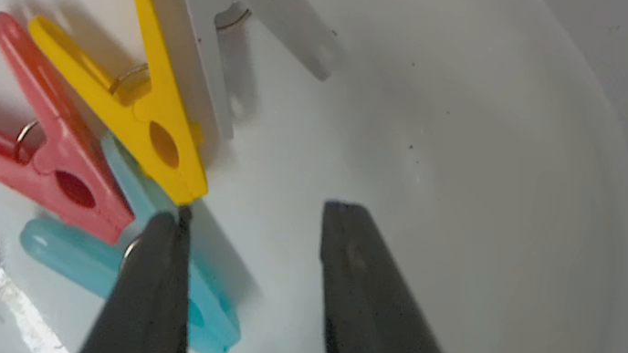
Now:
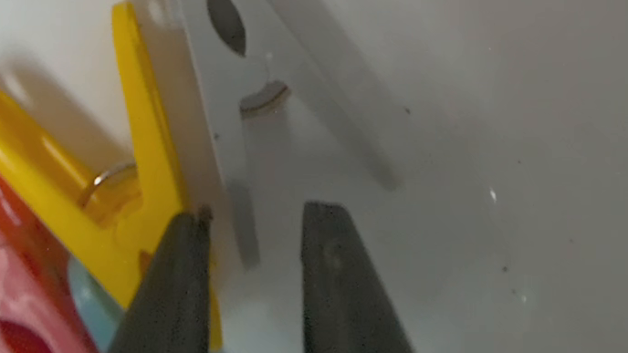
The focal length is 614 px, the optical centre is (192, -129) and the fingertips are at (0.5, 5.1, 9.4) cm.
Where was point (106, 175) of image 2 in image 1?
[125, 76]
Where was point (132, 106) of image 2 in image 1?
[140, 19]
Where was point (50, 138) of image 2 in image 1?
[85, 54]
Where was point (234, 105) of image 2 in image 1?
[211, 21]
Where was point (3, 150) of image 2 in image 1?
[55, 51]
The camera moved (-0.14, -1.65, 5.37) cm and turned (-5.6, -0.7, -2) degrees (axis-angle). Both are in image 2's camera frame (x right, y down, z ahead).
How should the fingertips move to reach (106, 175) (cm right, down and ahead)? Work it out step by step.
Match in image 1: (125, 76)
Lens distortion: small
Without the rotation = (125, 76) rotated by (5.6, 0.7, 2) degrees = (128, 9)
Parallax in y = 9 − 175 = -166 px
Pixels from centre = 9 − (-129) = 138 px
Depth = (focal length × move down − pixels from centre × move ahead) ÷ parallax = (614 × (-1.65) − 138 × 5.37) ÷ (-166) = (-1013.1 − 741.06) ÷ (-166) = -1754.16 ÷ (-166) = 10.6 cm
Right of the camera ≈ -1.5 cm
Down from the camera ≈ 4.9 cm
From the fingertips = (right, down, depth) − fingertips = (-1.5, 4.9, 10.6) − (0.5, 5.1, 9.4) = (-2.0, -0.2, 1.2) cm
Would closing now pinch that exact spot? maybe
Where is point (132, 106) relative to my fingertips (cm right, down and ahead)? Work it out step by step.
Match in image 1: (140, 19)
Lens distortion: small
Without the rotation = (140, 19) rotated by (5.6, 0.7, 2) degrees = (144, -45)
Parallax in y = -45 − 106 = -151 px
Pixels from centre = -45 − (-129) = 84 px
Depth = (focal length × move down − pixels from centre × move ahead) ÷ parallax = (614 × (-1.65) − 84 × 5.37) ÷ (-151) = (-1013.1 − 451.08) ÷ (-151) = -1464.18 ÷ (-151) = 9.7 cm
Right of the camera ≈ -0.9 cm
Down from the camera ≈ 3.5 cm
From the fingertips = (right, down, depth) − fingertips = (-0.9, 3.5, 9.7) − (0.5, 5.1, 9.4) = (-1.4, -1.6, 0.3) cm
Would closing now pinch that exact spot? maybe
